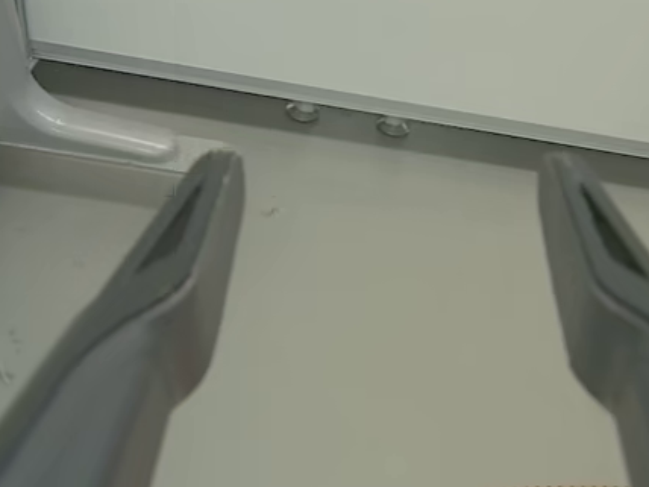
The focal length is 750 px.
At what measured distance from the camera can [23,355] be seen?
0.558m

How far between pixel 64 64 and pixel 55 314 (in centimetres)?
28.4

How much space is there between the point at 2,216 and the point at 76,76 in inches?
6.95

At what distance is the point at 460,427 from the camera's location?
57.2 centimetres

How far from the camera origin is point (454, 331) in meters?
0.628

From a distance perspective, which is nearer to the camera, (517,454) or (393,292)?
(517,454)

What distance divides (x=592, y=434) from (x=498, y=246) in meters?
0.189

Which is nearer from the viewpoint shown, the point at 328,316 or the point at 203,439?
the point at 203,439

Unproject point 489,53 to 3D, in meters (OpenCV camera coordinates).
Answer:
(0.150, -0.171, 0.656)

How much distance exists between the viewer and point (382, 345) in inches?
24.02

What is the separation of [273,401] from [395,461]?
0.096 m

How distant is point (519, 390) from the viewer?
1.963ft

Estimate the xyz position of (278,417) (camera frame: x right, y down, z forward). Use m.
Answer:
(-0.032, 0.123, 0.557)

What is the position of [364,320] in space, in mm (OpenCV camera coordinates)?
(34, 62, 621)

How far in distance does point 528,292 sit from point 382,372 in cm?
16.3

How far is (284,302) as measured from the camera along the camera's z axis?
24.49 inches

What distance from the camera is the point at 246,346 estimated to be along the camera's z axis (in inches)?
23.24

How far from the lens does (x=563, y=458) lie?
565 mm

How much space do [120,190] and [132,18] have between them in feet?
0.497

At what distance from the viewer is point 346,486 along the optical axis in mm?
531
